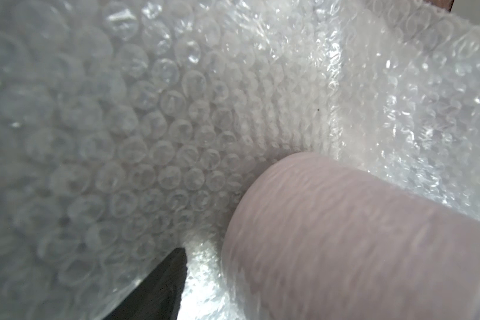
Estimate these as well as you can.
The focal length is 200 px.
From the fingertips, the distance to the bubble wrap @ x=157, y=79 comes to 3.4 inches.
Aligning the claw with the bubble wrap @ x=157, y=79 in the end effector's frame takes 1.6 inches left and 2.9 inches up.
